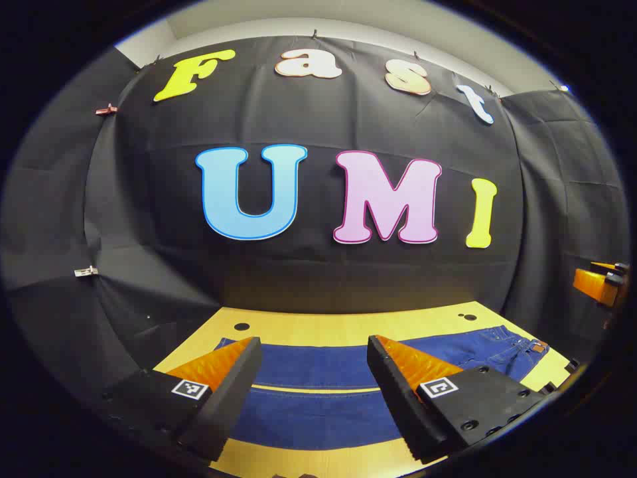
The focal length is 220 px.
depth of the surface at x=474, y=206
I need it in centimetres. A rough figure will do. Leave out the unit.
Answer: 68
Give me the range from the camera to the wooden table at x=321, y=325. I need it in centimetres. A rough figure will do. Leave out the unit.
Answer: 64
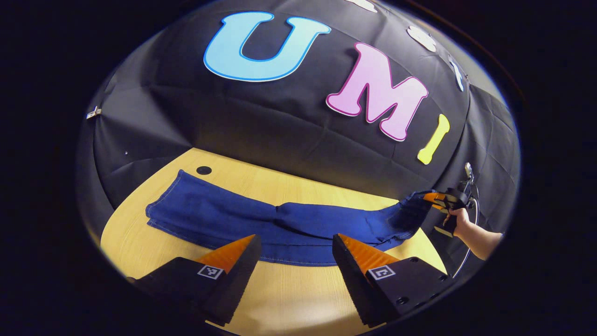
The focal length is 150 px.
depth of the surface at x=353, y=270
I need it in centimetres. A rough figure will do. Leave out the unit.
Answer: 8
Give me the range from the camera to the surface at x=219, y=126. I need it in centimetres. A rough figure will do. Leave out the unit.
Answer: 44
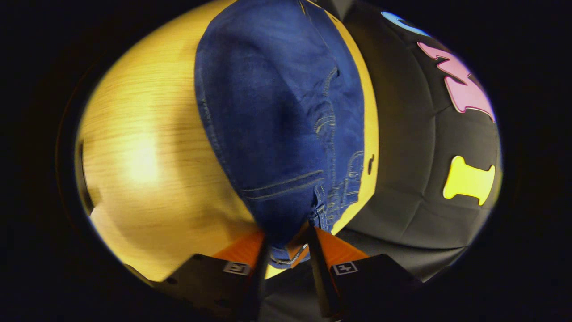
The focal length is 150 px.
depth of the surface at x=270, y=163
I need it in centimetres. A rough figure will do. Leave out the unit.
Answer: 11
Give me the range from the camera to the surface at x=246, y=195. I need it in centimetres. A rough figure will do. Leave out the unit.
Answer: 11
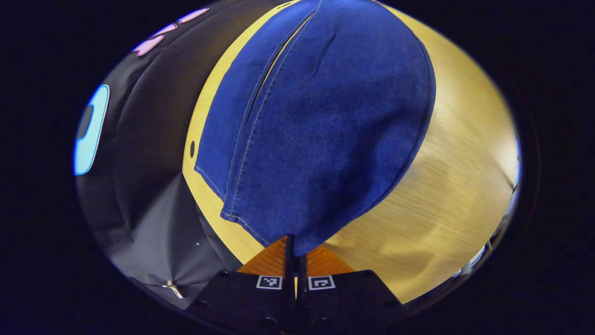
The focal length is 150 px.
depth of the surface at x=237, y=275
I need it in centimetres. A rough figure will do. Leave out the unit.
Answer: 6
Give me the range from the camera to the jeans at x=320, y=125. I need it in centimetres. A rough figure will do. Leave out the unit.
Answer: 12
